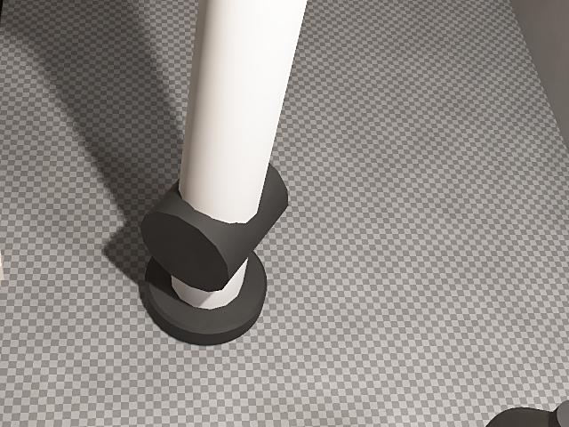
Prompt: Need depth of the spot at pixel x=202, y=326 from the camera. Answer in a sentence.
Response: Its depth is about 917 millimeters.

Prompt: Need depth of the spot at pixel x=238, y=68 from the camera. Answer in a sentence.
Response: Its depth is about 643 millimeters.

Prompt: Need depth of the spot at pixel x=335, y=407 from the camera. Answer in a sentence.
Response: Its depth is about 922 millimeters.

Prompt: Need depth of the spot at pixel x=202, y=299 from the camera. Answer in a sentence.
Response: Its depth is about 917 millimeters.

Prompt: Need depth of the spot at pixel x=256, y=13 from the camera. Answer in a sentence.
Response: Its depth is about 601 millimeters.

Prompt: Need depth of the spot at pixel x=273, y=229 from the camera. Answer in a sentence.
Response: Its depth is about 1053 millimeters.

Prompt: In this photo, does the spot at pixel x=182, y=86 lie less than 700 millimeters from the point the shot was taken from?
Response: No

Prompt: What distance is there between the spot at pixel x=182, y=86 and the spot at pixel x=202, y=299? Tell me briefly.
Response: Roughly 379 millimeters in a straight line.

